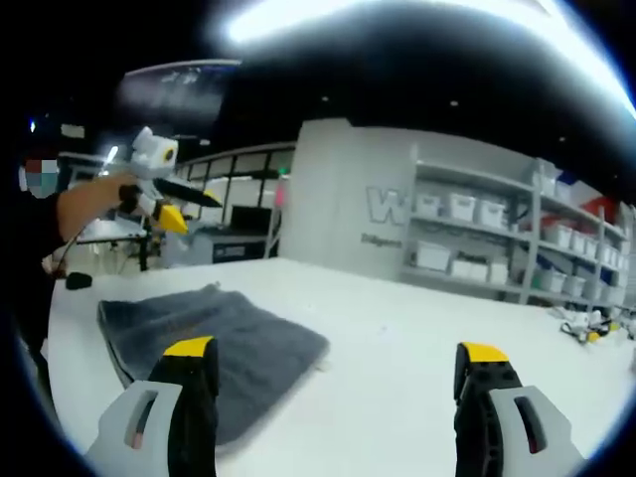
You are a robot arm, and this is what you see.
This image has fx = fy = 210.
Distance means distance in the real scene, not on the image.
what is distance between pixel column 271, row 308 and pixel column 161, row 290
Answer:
1.0 ft.
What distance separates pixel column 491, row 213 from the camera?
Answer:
5.4 ft.
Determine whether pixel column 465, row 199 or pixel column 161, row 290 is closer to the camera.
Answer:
Pixel column 161, row 290.
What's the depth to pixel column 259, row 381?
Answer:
0.7 ft.
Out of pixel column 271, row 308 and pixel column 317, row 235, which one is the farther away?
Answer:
Pixel column 317, row 235.
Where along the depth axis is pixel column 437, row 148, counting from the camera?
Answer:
7.9 ft.
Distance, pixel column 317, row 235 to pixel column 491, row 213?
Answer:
7.0 ft.
